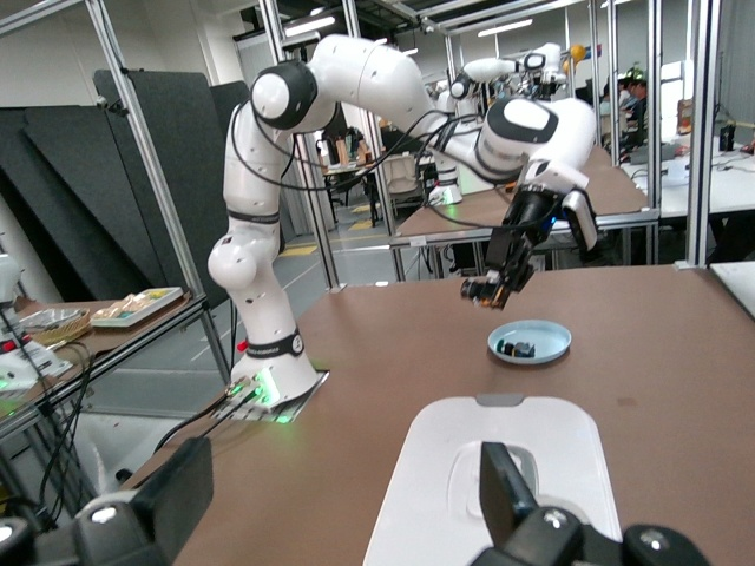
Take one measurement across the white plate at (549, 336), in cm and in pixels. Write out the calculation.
True span: about 18.1 cm
Edge pixels: (487, 341), (570, 341)
Apparent span = 570 - 487 = 83 px
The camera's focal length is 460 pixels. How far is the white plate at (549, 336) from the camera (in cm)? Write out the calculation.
Distance from the camera = focal length * true span / apparent span = 460 * 18.1 / 83 = 100.3 cm
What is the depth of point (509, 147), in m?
0.697
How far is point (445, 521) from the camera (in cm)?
45.8
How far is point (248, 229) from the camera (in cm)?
85.7
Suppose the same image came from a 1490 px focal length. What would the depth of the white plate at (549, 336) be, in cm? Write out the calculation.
Distance from the camera = focal length * true span / apparent span = 1490 * 18.1 / 83 = 324.9 cm
